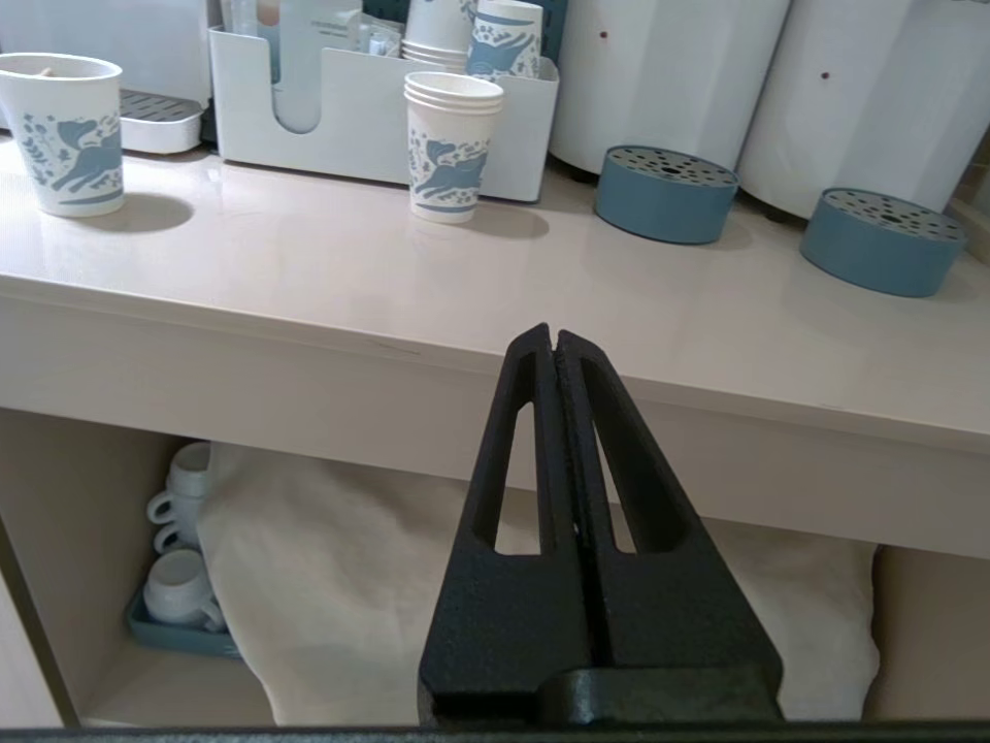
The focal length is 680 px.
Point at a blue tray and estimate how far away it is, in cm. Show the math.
Pixel: (158, 636)
Endpoints: (126, 610), (223, 657)
Apparent span = sqrt((223 - 126)^2 + (657 - 610)^2) = 108 px
True span ≈ 11.4 cm
Depth = focal length * true span / apparent span = 680 * 11.4 / 108 = 71.8 cm
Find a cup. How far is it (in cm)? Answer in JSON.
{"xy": [57, 89], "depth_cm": 39.6}
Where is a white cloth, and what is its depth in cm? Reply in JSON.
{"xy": [327, 532], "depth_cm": 68.0}
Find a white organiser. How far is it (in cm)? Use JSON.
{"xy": [355, 146], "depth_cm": 56.7}
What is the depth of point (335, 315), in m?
0.388
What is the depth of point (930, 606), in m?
0.650
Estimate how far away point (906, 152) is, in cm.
59.0
